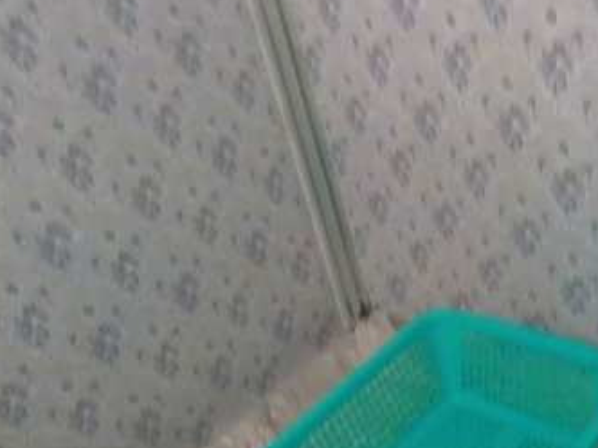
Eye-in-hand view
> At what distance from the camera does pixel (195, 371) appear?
approx. 91.3 centimetres
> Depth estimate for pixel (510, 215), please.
approx. 77.6 centimetres
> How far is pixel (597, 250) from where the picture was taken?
approx. 70.7 centimetres
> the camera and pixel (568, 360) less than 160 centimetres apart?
yep
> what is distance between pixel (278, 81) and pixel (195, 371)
approx. 38.5 centimetres
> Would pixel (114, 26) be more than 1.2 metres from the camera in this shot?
nope
